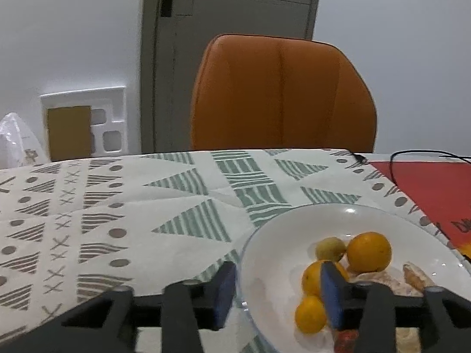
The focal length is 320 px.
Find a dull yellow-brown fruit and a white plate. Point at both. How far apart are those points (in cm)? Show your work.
Dull yellow-brown fruit: at (331, 247), depth ≈ 28.3 cm
White plate: at (278, 251), depth ≈ 27.6 cm
Offset across the image ≈ 4.7 cm
Depth offset = 28.3 - 27.6 = 0.7 cm
Straight-line distance = sqrt(offset across the image^2 + depth offset^2) = sqrt(4.7^2 + 0.7^2) = 4.8 cm
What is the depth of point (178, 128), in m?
1.62
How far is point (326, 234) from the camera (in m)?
0.31
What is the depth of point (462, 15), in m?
0.76
